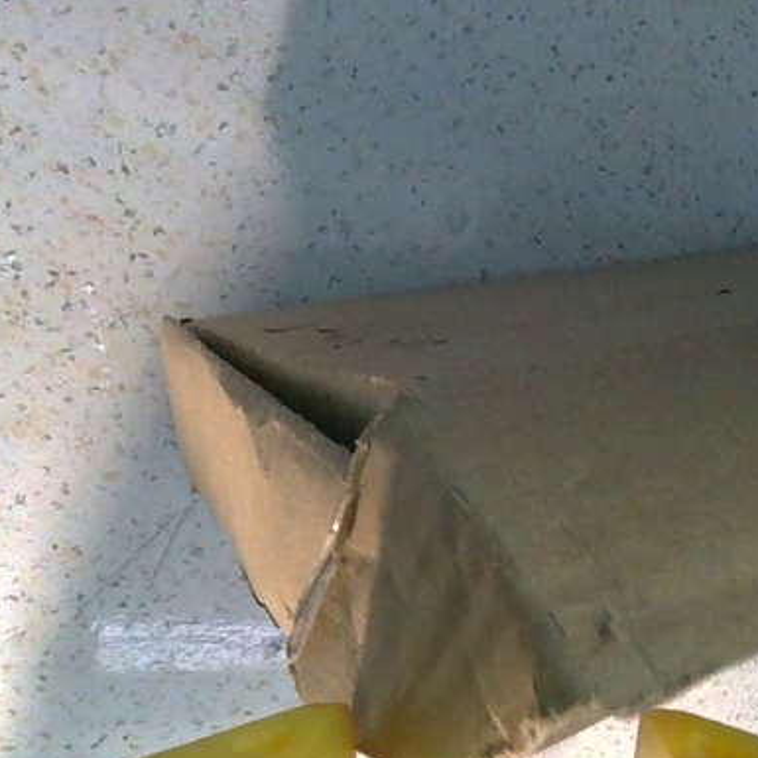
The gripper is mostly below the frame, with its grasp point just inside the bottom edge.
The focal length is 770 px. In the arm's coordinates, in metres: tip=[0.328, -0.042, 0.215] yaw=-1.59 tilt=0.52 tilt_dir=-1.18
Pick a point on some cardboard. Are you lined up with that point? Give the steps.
Cardboard: pixel (538, 585)
Spot straight below the gripper: (226, 425)
Gap right in the picture ≈ 0.000 m
Gap up in the picture ≈ 0.026 m (as if seen from straight overhead; perspective puts the point's pixel below the landing spot)
Picture right, in the arm's axes = (cos(yaw), sin(yaw)) = (cos(-1.59), sin(-1.59)) = (-0.019, -1.000)
Picture up, in the arm's axes = (-sin(yaw), cos(yaw)) = (1.000, -0.019)
Move = gap right × picture right + gap up × picture up = 0.000 × (-0.019, -1.000) + 0.026 × (1.000, -0.019) = (0.026, 0.000) m
Goal = tip + move = (0.328, -0.042) + (0.026, 0.000) = (0.354, -0.042) m
Length of the move = √(0.026² + 0.000²) = 0.026 m
Lined up (within 0.02 m)? 0.026 ≥ 0.02, so no
